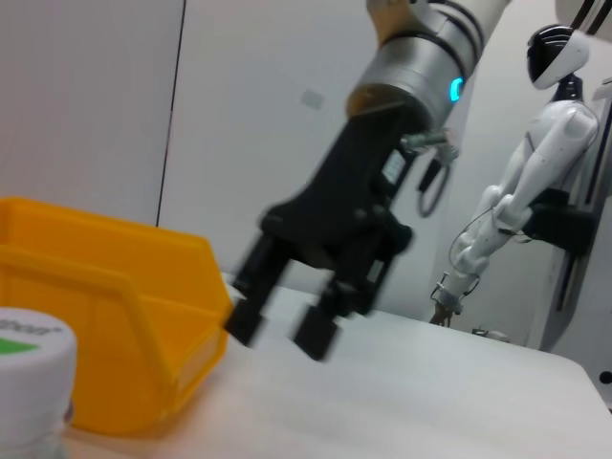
Q: Let me know the depth of the spot at 521,319. Roughly is fine. Write numbers in words.
A: two hundred thirty-nine centimetres
Q: Camera-to-spot at 89,296 range? Roughly is fine. Write numbers in words.
A: thirty-seven centimetres
Q: Would you say the spot at 234,101 or the spot at 565,234 is farther from the camera?
A: the spot at 565,234
Q: How much depth separates the spot at 418,291 from the spot at 607,255? Roughly is fine. Write numbers in words.
A: one hundred three centimetres
